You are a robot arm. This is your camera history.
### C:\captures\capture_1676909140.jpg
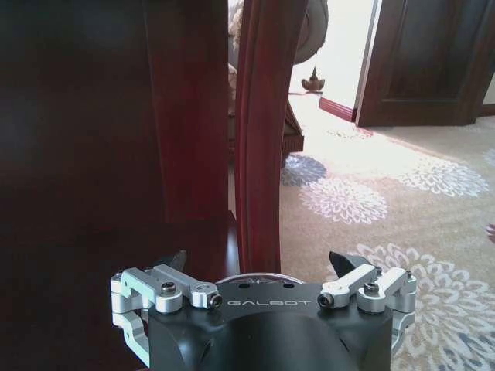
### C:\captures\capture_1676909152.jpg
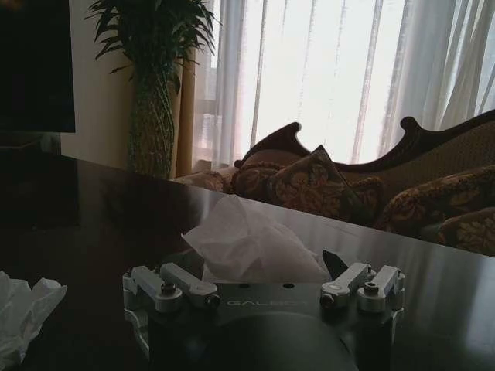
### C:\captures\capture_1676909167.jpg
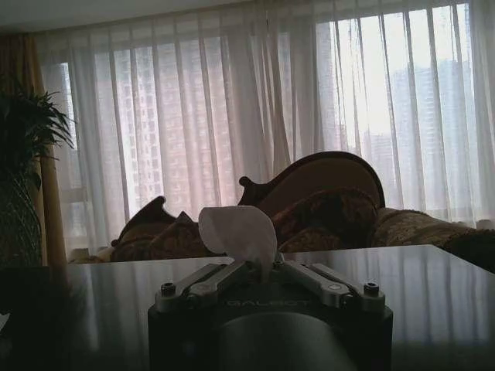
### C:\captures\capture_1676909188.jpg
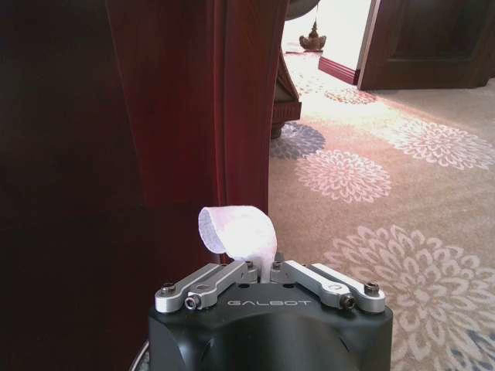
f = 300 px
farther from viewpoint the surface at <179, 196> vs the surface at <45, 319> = The surface at <179, 196>.
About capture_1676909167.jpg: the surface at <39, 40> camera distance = 2.53 m.
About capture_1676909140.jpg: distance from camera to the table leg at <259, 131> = 0.43 m.
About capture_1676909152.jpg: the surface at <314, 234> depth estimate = 0.32 m.
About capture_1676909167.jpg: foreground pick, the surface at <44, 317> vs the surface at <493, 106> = The surface at <44, 317>.
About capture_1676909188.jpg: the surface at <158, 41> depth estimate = 0.59 m.
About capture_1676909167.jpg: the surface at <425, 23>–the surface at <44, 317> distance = 2.88 m.
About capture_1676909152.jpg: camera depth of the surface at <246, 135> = 2.45 m.
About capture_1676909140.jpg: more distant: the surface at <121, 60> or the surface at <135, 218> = The surface at <135, 218>.
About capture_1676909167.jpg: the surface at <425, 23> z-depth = 2.27 m.
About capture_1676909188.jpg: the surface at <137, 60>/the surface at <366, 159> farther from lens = The surface at <366, 159>.
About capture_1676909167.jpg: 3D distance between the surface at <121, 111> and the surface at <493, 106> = 2.91 m.
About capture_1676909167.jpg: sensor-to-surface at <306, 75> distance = 2.39 m.
